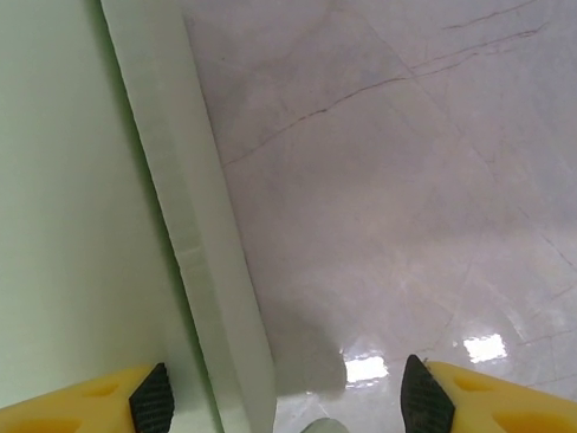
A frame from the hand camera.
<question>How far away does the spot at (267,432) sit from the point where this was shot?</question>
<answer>~109 mm</answer>
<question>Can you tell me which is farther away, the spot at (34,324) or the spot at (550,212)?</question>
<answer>the spot at (550,212)</answer>
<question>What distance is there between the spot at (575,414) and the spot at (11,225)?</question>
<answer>~99 mm</answer>
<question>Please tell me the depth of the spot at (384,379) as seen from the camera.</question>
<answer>~134 mm</answer>
